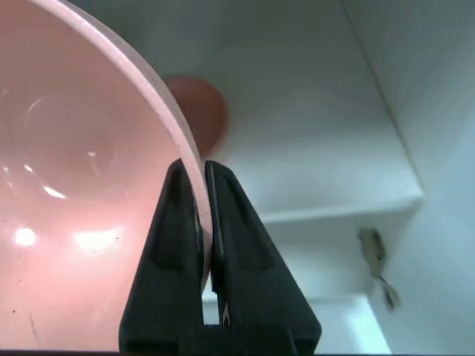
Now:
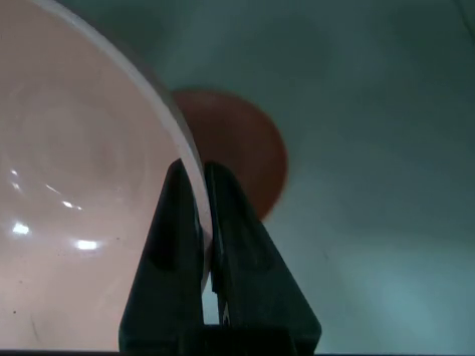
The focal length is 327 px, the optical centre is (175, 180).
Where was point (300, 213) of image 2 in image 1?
[245, 138]
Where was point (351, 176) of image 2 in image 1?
[273, 110]
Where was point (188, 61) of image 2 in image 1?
[156, 62]
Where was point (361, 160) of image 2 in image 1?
[277, 99]
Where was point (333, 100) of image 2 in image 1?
[257, 65]
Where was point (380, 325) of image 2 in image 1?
[295, 183]
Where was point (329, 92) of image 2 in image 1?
[254, 60]
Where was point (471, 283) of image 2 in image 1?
[341, 149]
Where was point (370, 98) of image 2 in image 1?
[280, 58]
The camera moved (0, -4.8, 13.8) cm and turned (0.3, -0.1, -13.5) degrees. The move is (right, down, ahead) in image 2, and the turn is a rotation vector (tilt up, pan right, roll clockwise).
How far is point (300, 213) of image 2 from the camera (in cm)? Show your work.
In image 1: (245, 138)
Lens distortion: small
Corrected for the turn = (245, 138) rotated by (-0.3, 0.1, 13.5) degrees = (253, 157)
Parallax in y = 157 − 213 = -56 px
Pixels from centre = 157 − 180 = -23 px
Depth = (focal length × move down − pixels from centre × move ahead) ÷ parallax = (327 × (-4.8) − (-23) × 13.8) ÷ (-56) = (-1569.6 − (-317.4)) ÷ (-56) = -1252.2 ÷ (-56) = 22.4 cm
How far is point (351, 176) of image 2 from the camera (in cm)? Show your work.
In image 1: (273, 110)
Lens distortion: small
Corrected for the turn = (273, 110) rotated by (-0.3, 0.1, 13.5) degrees = (287, 137)
Parallax in x = 287 − 351 = -64 px
Pixels from centre = 287 − 175 = 112 px
Depth = (focal length × move right − pixels from centre × move ahead) ÷ parallax = (327 × 0 − 112 × 13.8) ÷ (-64) = (0 − 1545.6) ÷ (-64) = -1545.6 ÷ (-64) = 24.1 cm
